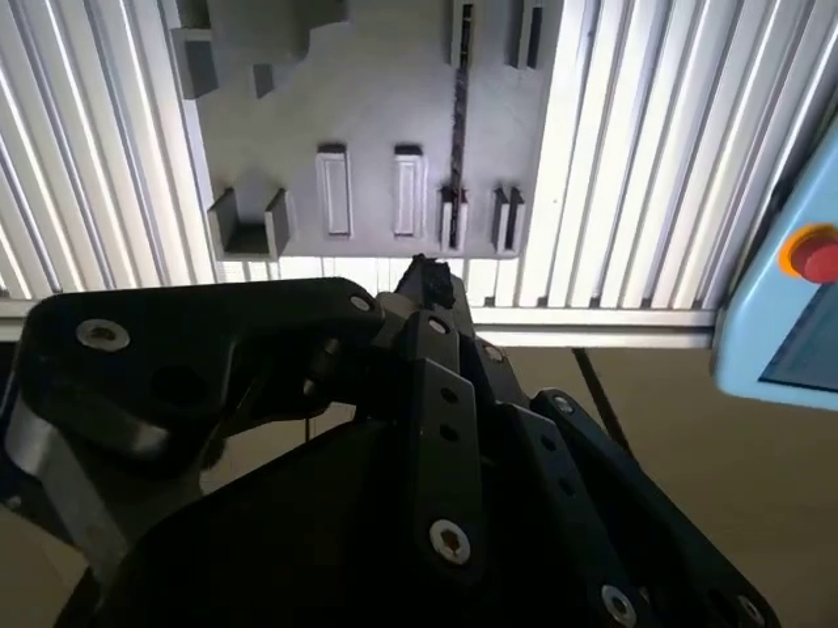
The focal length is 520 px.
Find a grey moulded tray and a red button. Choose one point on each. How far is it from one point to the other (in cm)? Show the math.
Grey moulded tray: at (327, 117), depth ≈ 30.7 cm
Red button: at (816, 254), depth ≈ 31.3 cm
Difference in the image plane ≈ 30.8 cm
Depth difference = 31.3 - 30.7 = 0.6 cm
Straight-line distance = sqrt(difference in the image plane^2 + depth difference^2) = sqrt(30.8^2 + 0.6^2) = 30.8 cm
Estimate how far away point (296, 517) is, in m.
0.065
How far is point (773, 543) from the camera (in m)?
1.712
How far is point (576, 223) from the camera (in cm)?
35.4
